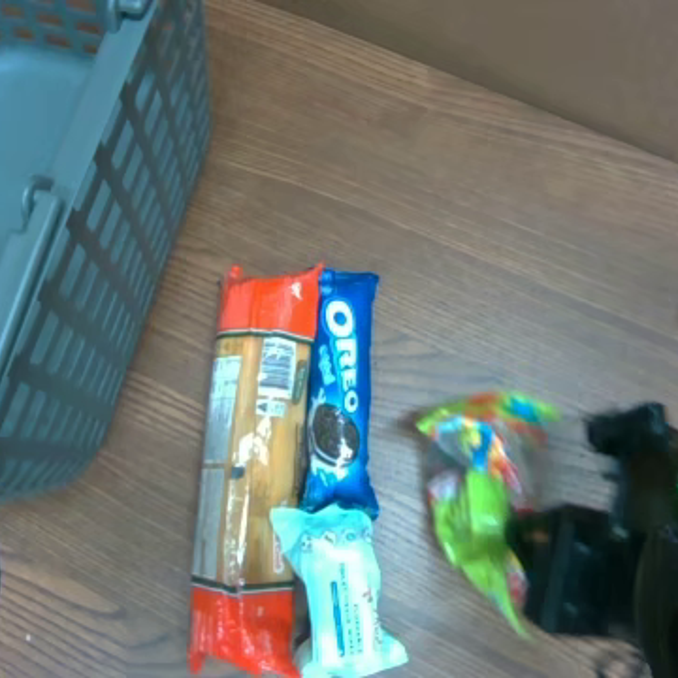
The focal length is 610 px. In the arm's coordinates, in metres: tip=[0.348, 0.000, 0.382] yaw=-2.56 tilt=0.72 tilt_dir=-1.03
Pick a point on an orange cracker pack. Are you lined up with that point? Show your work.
Orange cracker pack: at (242, 624)
Where the gripper would land, going straight down: (289, 519)
Gap right in the picture ≈ -0.031 m
Gap up in the picture ≈ -0.067 m
Picture right, in the arm's axes = (cos(yaw), sin(yaw)) = (cos(-2.56), sin(-2.56)) = (-0.836, -0.549)
Picture up, in the arm's axes = (-sin(yaw), cos(yaw)) = (0.549, -0.836)
Move = gap right × picture right + gap up × picture up = -0.031 × (-0.836, -0.549) + (-0.067) × (0.549, -0.836) = (-0.011, 0.073) m
Goal = tip + move = (0.348, 0.000) + (-0.011, 0.073) = (0.337, 0.073) m
Distance to move = √((-0.011)² + 0.073²) = 0.074 m
Lined up (within 0.02 m)? 0.074 ≥ 0.02, so no
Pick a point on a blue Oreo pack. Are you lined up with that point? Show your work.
Blue Oreo pack: at (338, 387)
Where the gripper would land, going straight down: (289, 519)
Gap right in the picture ≈ 0.034 m
Gap up in the picture ≈ 0.096 m
Picture right, in the arm's axes = (cos(yaw), sin(yaw)) = (cos(-2.56), sin(-2.56)) = (-0.836, -0.549)
Picture up, in the arm's axes = (-sin(yaw), cos(yaw)) = (0.549, -0.836)
Move = gap right × picture right + gap up × picture up = 0.034 × (-0.836, -0.549) + 0.096 × (0.549, -0.836) = (0.024, -0.099) m
Goal = tip + move = (0.348, 0.000) + (0.024, -0.099) = (0.372, -0.099) m
Distance to move = √(0.024² + (-0.099)²) = 0.102 m
Lined up (within 0.02 m)? 0.102 ≥ 0.02, so no
